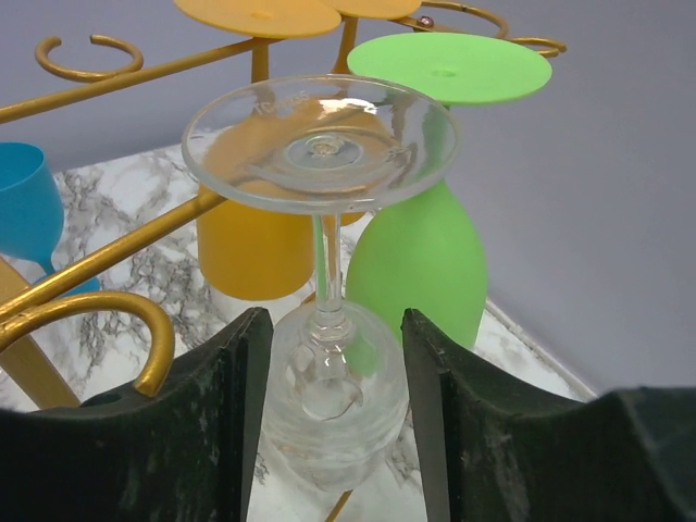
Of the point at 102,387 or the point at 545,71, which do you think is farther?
the point at 102,387

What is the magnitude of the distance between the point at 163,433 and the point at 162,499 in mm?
12

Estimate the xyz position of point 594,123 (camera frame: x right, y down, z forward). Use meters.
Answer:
(0.215, -0.124, 0.373)

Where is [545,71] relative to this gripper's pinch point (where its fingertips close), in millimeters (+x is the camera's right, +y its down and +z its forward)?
(75, -89, 2)

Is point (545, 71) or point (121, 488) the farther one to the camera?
point (545, 71)

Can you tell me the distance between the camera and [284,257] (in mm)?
282

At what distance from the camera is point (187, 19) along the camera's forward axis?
2.145 feet

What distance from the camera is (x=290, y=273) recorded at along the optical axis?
0.964ft

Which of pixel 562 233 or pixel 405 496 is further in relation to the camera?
pixel 562 233

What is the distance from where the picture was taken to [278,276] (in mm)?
290

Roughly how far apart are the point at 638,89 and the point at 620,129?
0.110 feet

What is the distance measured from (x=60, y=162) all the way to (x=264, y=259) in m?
0.563

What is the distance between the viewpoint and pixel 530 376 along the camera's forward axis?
18.61 inches

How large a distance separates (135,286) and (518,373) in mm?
450

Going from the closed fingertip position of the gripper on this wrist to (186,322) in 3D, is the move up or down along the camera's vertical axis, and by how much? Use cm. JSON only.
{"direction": "down", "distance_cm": 4.5}

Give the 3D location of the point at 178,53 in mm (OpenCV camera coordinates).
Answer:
(-276, -337, 675)

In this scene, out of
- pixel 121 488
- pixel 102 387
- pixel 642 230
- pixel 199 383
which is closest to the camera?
pixel 121 488

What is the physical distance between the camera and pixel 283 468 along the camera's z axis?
1.223 feet

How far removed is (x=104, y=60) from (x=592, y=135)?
2.131 feet

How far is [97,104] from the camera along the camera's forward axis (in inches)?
25.39

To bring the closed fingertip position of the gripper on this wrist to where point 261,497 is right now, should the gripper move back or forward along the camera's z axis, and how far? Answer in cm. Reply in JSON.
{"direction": "forward", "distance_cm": 20.6}

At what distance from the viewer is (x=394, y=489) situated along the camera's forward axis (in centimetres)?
37.2

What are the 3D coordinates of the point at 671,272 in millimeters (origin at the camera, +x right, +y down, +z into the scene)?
(281, 7, 370)

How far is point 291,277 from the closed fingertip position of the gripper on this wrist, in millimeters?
152

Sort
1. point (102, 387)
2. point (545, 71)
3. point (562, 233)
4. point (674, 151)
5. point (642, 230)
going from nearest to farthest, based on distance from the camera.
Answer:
1. point (545, 71)
2. point (674, 151)
3. point (642, 230)
4. point (102, 387)
5. point (562, 233)

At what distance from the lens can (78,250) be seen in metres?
0.523

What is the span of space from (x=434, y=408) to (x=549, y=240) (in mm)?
419
